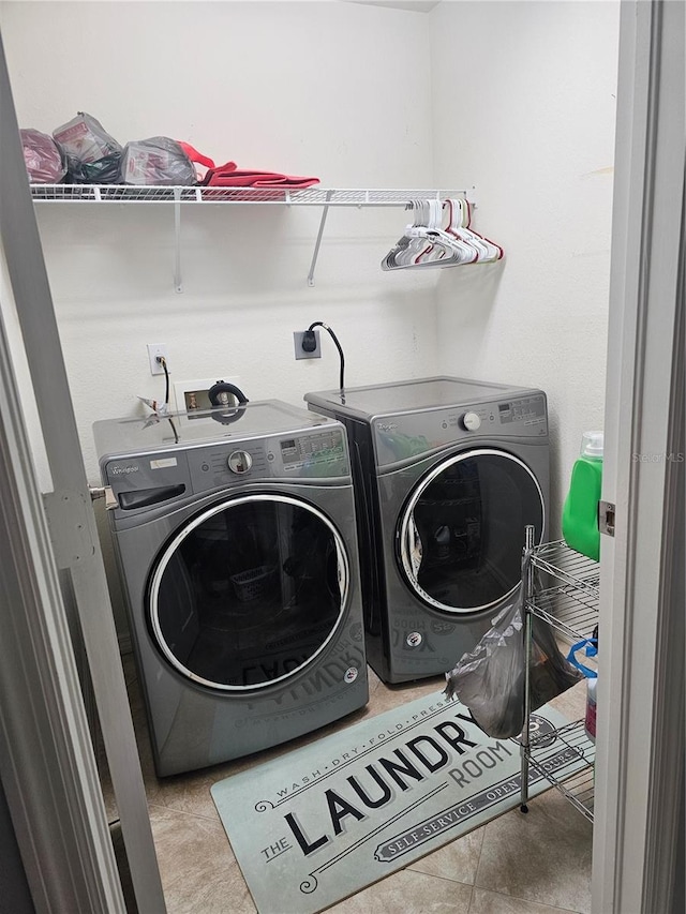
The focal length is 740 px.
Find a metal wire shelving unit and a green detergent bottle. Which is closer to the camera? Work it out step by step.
Metal wire shelving unit: pixel (236, 197), depth ≈ 255.3 cm
Green detergent bottle: pixel (584, 498), depth ≈ 191.0 cm
Compare the depths: 191.0 < 255.3
Answer: green detergent bottle
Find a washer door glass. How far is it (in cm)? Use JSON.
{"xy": [249, 592], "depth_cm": 210.9}
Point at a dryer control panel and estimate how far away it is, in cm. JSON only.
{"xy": [458, 426], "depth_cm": 233.5}
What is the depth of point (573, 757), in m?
2.099
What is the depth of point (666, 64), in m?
1.173
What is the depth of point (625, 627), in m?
1.350
